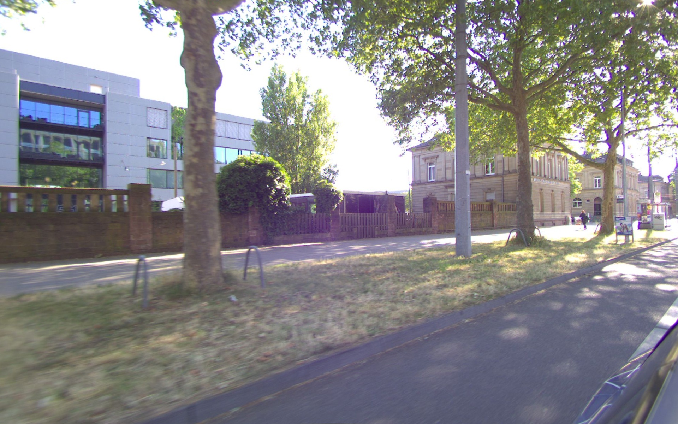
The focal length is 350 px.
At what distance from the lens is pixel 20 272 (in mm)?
8853

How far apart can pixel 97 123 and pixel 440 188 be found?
4270 centimetres

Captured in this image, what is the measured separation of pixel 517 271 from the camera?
7.86 metres

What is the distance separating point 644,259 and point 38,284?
15890 mm

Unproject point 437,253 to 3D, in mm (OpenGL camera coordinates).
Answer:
(3495, -1478, -11872)

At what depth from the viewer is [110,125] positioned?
137 ft

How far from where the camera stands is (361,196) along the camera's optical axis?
22179mm

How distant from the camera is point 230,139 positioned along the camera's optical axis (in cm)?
5134

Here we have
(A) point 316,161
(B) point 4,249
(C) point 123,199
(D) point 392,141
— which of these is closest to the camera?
(B) point 4,249

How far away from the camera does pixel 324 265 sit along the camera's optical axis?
9.30m

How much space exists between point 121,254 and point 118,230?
0.83 metres

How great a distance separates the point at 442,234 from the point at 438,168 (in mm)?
20247

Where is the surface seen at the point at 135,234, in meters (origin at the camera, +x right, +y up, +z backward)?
(-7.30, -0.93, -12.86)

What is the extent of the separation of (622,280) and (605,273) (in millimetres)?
896

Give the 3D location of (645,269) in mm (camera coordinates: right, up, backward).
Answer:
(7956, -1507, -8966)

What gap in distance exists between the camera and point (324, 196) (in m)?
18.7

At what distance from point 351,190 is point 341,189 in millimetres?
733

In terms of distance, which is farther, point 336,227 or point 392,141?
point 392,141

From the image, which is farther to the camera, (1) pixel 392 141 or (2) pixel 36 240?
(1) pixel 392 141

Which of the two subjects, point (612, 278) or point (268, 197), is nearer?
point (612, 278)

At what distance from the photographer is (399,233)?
73.5 feet

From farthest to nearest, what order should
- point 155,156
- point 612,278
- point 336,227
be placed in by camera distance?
1. point 155,156
2. point 336,227
3. point 612,278

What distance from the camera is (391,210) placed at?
22026mm
